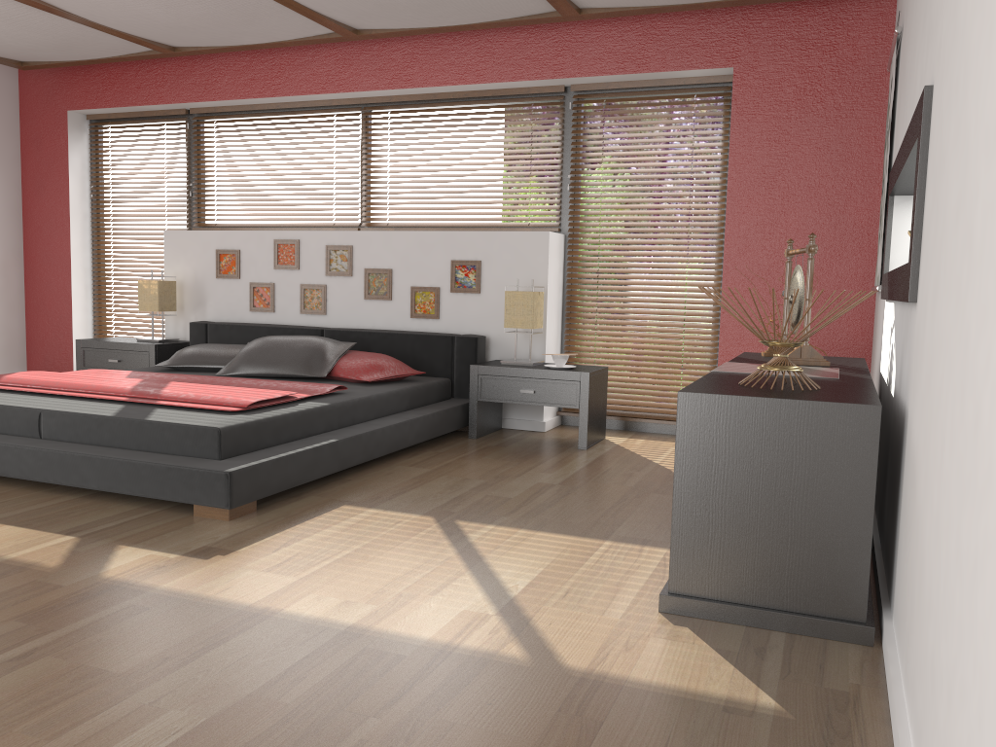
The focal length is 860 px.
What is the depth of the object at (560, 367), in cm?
483.1
